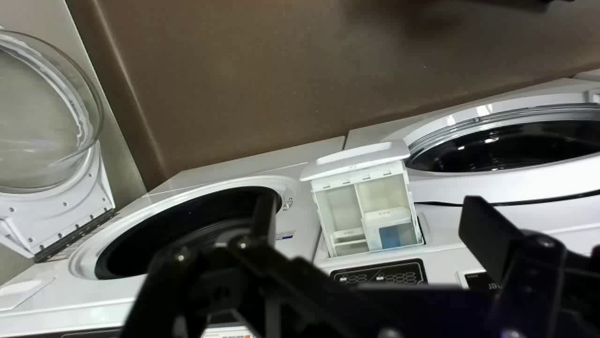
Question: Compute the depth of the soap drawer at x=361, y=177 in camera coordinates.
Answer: around 44.1 cm

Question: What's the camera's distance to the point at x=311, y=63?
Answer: around 125.0 cm

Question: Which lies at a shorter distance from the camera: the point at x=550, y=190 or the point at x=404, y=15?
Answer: the point at x=550, y=190

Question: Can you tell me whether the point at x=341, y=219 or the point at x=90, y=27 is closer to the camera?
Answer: the point at x=341, y=219

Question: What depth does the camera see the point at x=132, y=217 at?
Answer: around 100.1 cm

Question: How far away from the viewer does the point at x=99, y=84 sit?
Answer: around 133.6 cm

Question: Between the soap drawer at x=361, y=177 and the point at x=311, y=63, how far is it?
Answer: around 90.2 cm

